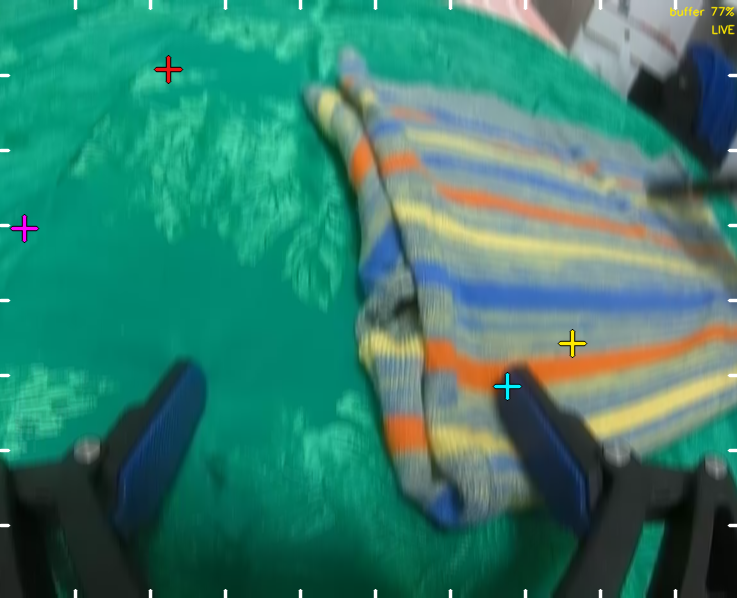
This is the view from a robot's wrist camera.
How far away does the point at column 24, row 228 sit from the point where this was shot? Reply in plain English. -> It's 10.1 cm away.
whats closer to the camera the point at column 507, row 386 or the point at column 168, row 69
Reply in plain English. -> Looks like the point at column 507, row 386.
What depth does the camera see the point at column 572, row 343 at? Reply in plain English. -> Maybe 13.3 cm.
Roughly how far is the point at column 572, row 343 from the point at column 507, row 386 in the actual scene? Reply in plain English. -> approx 4.7 cm
